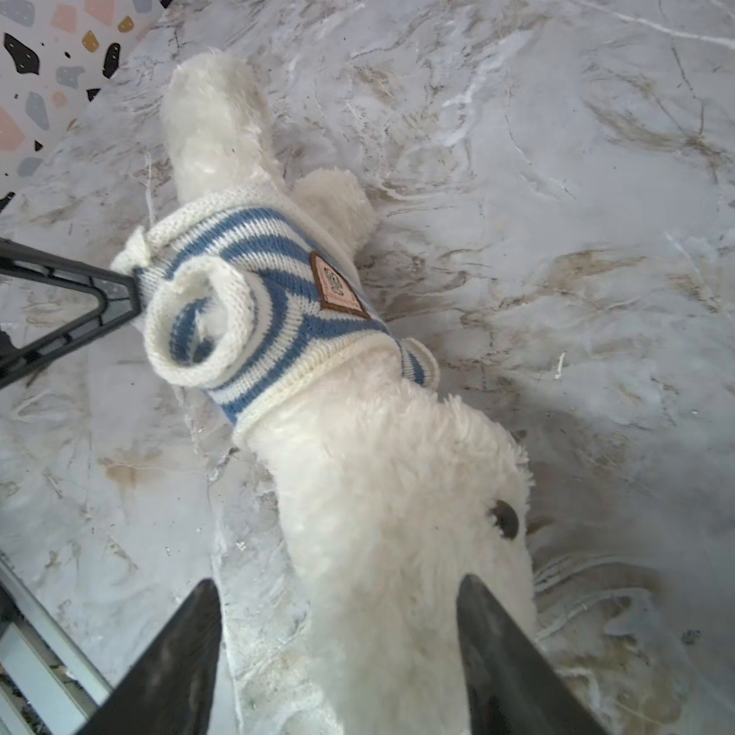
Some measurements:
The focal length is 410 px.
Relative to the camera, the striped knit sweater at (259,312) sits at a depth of 16.3 centimeters.
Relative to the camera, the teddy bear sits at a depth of 16.5 centimeters.
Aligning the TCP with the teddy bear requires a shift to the right.
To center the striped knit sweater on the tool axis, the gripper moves 2.9 centimeters to the left and 3.1 centimeters up.
